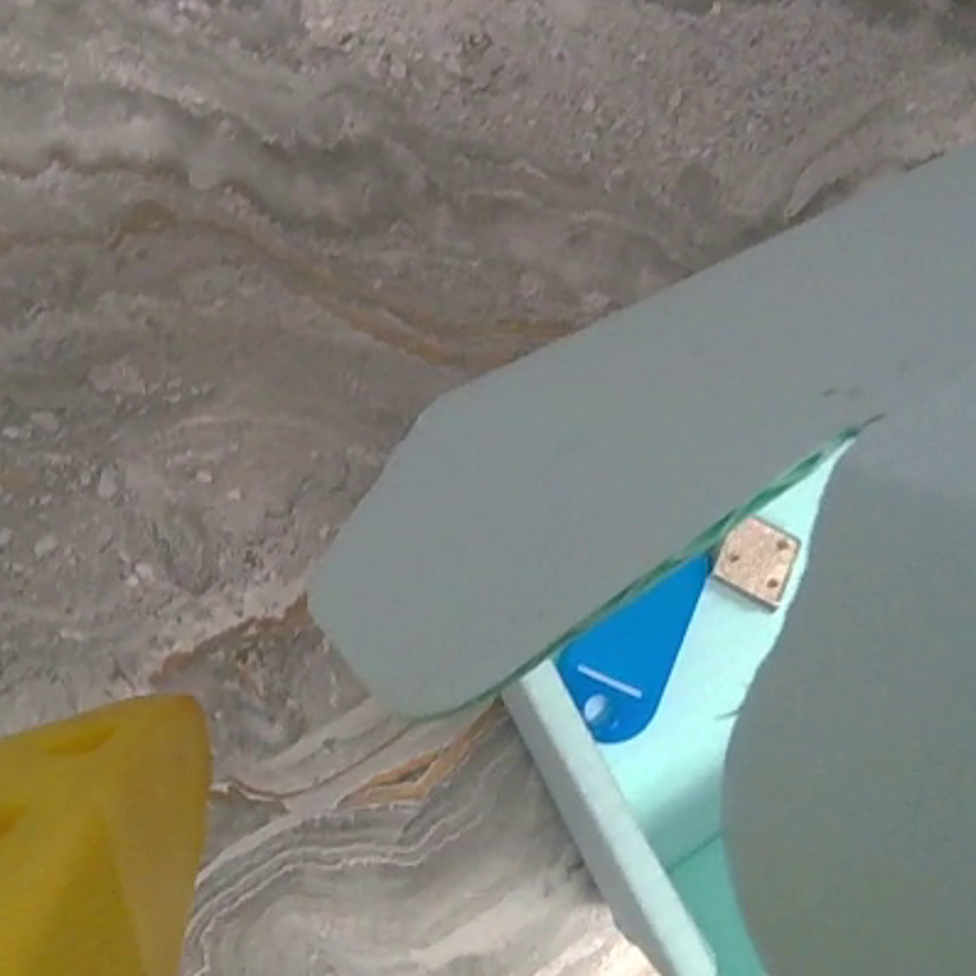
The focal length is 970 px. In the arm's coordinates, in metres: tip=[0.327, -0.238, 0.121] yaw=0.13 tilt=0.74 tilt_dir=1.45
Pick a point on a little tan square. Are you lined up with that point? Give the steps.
Little tan square: at (758, 561)
Spot straight below the gripper: (378, 696)
Gap right in the image ≈ 0.081 m
Gap up in the image ≈ 0.028 m
Image right, in the arm's axes = (cos(yaw), sin(yaw)) = (cos(0.13), sin(0.13)) = (0.992, 0.130)
Image up, in the arm's axes = (-sin(yaw), cos(yaw)) = (-0.130, 0.992)
Move = gap right × image right + gap up × image up = 0.081 × (0.992, 0.130) + 0.028 × (-0.130, 0.992) = (0.077, 0.038) m
Target = tip + move = (0.327, -0.238) + (0.077, 0.038) = (0.404, -0.200) m
Distance to move = √(0.077² + 0.038²) = 0.086 m
Lined up (within 0.02 m)? 0.086 ≥ 0.02, so no
